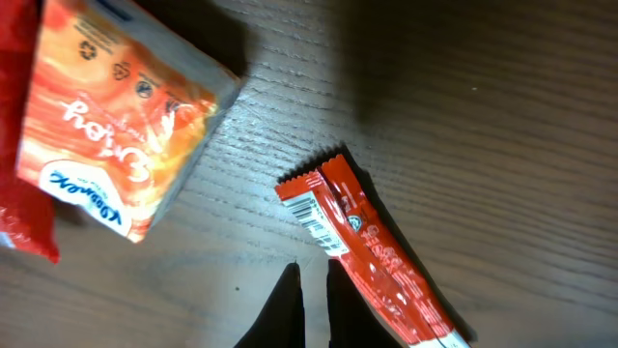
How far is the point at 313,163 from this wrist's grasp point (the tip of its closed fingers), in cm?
5.1

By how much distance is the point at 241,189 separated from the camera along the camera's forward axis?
0.456 feet

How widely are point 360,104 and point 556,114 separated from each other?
2.70 inches

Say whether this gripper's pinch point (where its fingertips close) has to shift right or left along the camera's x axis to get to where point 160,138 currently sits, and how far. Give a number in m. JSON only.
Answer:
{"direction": "left", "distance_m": 0.042}

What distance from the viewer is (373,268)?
0.483ft

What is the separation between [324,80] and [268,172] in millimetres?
45

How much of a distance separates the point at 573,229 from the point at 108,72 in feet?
0.60

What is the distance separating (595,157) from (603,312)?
10.0 cm

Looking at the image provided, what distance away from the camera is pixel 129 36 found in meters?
0.08

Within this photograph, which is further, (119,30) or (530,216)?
(530,216)

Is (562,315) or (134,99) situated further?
(562,315)

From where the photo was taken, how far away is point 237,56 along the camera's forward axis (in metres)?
0.11

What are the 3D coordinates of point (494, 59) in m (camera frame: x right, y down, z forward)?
(0.062, -0.037, 0.102)

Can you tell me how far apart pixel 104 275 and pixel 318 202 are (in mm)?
140

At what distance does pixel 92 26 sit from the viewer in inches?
3.18

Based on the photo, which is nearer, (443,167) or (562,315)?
(443,167)

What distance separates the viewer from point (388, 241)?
0.14 metres

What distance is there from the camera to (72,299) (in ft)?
0.65

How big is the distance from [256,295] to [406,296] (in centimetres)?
8.2

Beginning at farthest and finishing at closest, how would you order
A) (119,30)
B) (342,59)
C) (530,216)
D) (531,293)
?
(531,293) > (530,216) > (342,59) > (119,30)

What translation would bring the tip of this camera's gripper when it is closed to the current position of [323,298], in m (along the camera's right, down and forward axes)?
(0.010, 0.035, 0.079)

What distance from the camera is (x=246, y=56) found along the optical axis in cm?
10.8

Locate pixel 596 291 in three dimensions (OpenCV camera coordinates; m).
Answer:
(0.143, 0.058, 0.153)

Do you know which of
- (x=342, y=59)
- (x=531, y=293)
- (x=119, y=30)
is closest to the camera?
(x=119, y=30)

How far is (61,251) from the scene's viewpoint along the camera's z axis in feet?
0.57

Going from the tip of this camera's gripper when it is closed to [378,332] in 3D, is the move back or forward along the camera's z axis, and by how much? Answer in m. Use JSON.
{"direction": "back", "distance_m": 0.038}

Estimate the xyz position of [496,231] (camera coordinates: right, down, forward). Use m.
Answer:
(0.085, 0.026, 0.139)
